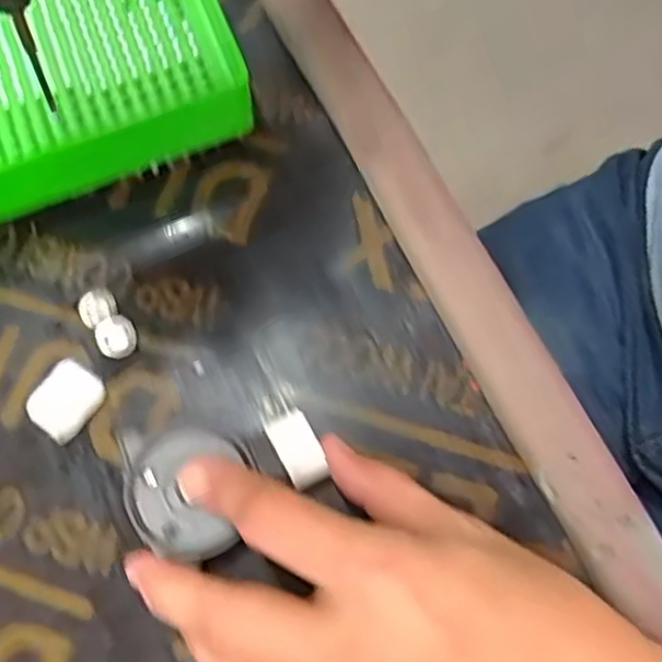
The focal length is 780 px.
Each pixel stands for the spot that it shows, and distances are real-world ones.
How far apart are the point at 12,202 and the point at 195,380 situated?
0.332 ft

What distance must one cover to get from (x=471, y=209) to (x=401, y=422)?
3.175 feet

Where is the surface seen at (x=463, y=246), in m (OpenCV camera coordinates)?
(0.053, -0.034, 0.313)

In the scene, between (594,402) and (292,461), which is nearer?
(292,461)

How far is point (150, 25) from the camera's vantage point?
346 millimetres

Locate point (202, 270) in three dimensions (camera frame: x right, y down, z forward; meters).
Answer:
(-0.052, -0.025, 0.319)

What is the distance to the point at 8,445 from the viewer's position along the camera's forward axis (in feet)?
0.962

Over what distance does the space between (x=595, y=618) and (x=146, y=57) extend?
28.2cm

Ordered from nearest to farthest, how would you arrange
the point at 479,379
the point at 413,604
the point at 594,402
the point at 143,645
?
the point at 413,604, the point at 143,645, the point at 479,379, the point at 594,402

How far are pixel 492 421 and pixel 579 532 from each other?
0.049m

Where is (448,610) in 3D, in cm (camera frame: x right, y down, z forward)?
(3.1, 7.5, 20.9)

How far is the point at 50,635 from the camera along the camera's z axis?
271mm

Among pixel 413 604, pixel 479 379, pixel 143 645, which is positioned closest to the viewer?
pixel 413 604

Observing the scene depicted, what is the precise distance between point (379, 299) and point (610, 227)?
24.5cm

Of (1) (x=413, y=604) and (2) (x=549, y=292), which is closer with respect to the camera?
(1) (x=413, y=604)

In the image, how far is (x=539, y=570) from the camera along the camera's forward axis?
240 millimetres

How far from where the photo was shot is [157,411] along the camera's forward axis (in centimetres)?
29.6

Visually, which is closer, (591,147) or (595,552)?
(595,552)

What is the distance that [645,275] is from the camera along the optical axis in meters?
0.479

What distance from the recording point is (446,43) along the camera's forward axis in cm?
112.8

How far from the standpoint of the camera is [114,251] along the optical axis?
0.320 metres

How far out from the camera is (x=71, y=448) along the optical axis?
293mm

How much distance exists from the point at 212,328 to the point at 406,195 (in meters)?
0.096
